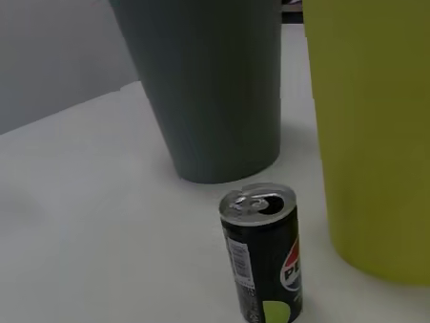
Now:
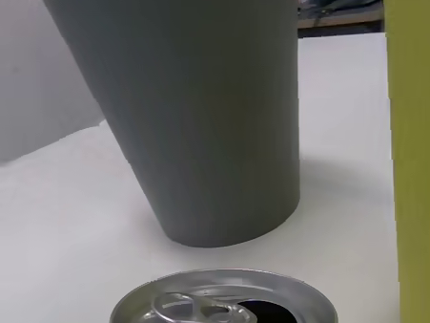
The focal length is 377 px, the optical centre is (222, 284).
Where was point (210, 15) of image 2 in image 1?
[220, 18]
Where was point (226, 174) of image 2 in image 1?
[227, 128]
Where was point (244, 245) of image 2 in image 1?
[237, 182]
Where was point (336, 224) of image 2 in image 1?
[304, 170]
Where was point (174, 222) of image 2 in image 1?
[188, 163]
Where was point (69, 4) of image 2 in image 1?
[129, 5]
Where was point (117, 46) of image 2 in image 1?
[159, 34]
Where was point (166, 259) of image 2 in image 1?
[180, 191]
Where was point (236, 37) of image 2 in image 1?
[237, 32]
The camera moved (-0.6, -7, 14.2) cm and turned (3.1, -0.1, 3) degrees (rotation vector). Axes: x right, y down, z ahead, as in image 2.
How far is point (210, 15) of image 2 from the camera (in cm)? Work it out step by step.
Same point in image 1: (220, 18)
Lens distortion: too large to triangulate
Depth ≈ 23.2 cm
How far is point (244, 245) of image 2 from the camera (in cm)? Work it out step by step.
Same point in image 1: (237, 182)
Lens distortion: small
Without the rotation = (237, 182) rotated by (-3.1, 0.1, -3) degrees = (233, 203)
Disparity in y = 203 − 245 = -42 px
Pixels from centre = 203 − 284 = -81 px
Depth = (focal length × move down − pixels from centre × move ahead) ÷ disparity = (377 × (-7) − (-81) × 14.2) ÷ (-42) = (-2639 − (-1150.2)) ÷ (-42) = -1488.8 ÷ (-42) = 35.4 cm
